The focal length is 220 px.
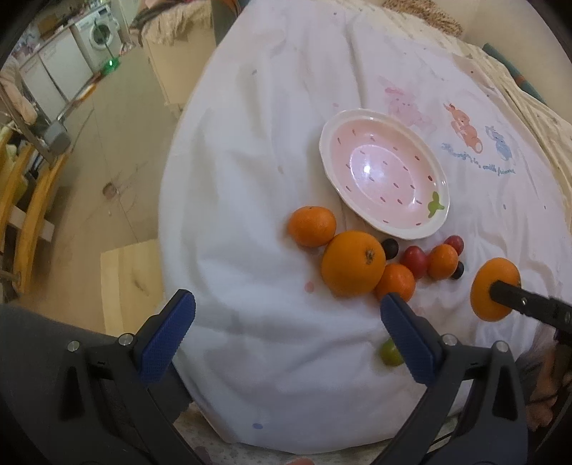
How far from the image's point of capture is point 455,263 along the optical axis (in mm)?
204

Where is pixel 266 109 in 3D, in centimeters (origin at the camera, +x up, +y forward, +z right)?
(15.2, 24.9, -2.7)

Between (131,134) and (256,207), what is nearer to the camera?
(256,207)

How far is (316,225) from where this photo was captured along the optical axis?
7.71 inches

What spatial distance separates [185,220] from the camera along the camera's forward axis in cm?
22.1

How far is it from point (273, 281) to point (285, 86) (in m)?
0.286

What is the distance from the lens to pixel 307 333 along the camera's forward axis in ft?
0.585

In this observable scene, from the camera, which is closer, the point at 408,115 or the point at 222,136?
the point at 222,136

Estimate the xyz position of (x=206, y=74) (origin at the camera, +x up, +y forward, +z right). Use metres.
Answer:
(0.263, 0.289, -0.139)

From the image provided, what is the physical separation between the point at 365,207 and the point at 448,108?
0.394 metres

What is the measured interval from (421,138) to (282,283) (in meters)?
0.326

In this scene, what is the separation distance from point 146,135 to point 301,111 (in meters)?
0.992

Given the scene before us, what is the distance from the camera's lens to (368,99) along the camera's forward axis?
1.047 feet

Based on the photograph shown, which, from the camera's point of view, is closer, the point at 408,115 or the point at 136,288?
the point at 408,115

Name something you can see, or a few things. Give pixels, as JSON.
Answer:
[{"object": "washing machine", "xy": [102, 30]}]

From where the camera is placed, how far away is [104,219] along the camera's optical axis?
0.718 metres

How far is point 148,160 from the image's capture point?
823 millimetres

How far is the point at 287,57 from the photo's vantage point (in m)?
0.325
